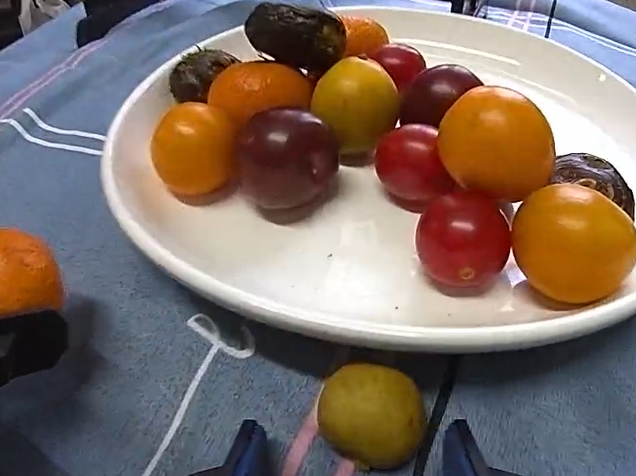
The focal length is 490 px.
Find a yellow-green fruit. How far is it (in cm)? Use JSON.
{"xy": [369, 404], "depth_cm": 11.6}
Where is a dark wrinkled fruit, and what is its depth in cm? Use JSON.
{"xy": [189, 82], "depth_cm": 19.8}
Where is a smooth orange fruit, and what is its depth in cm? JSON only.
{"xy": [574, 241], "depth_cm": 12.7}
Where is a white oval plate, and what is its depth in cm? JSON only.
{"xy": [338, 273], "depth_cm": 16.0}
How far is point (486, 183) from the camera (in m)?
0.142
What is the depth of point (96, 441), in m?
0.128
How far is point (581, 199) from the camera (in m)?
0.129
